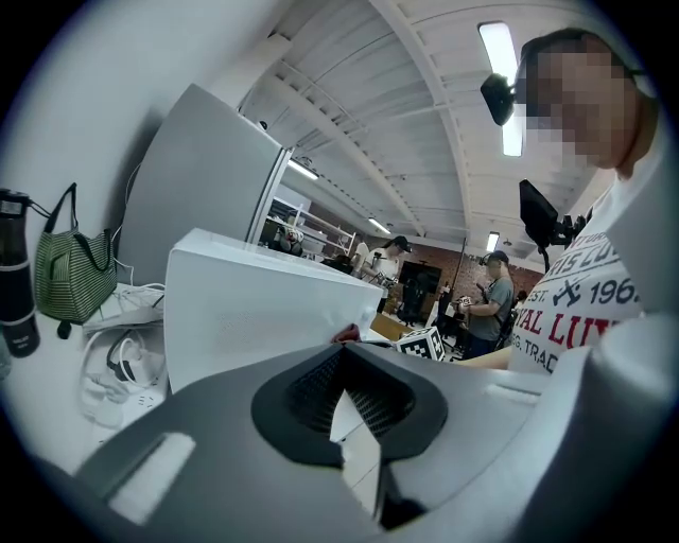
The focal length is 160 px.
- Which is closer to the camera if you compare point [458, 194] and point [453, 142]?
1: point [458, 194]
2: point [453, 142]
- 2
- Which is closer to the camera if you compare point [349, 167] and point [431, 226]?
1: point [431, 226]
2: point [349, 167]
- 2
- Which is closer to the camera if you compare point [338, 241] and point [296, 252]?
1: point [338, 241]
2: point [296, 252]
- 2
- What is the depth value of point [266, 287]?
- 0.2 m
